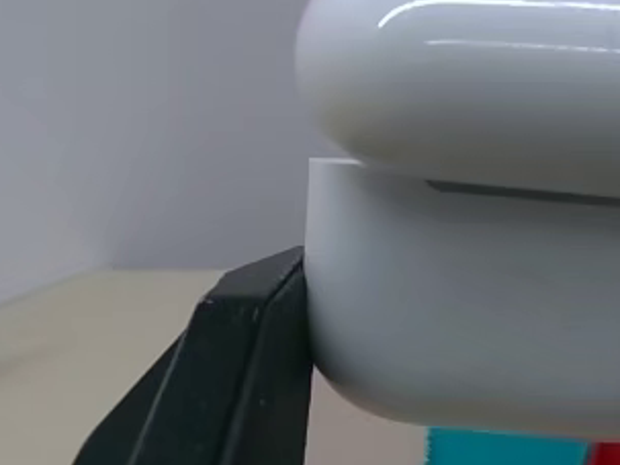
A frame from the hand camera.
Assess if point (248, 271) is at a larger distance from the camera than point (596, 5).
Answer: Yes
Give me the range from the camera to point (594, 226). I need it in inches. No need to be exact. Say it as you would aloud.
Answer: Three inches
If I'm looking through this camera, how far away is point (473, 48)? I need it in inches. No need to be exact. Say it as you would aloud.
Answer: Three inches
